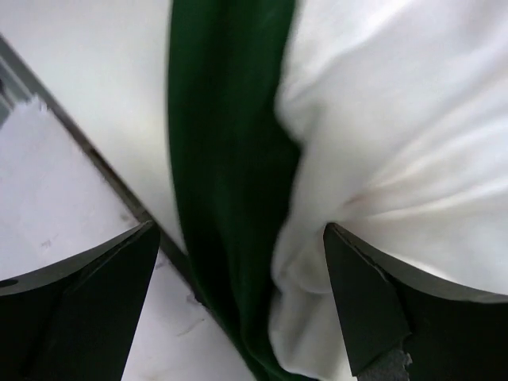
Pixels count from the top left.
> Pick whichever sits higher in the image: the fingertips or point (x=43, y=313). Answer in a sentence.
The fingertips are higher in the image.
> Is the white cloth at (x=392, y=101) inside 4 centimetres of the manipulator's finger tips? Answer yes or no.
no
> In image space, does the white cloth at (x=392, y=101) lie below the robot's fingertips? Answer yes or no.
No.
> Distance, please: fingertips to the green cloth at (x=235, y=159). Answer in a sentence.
It measures 3.4 centimetres.
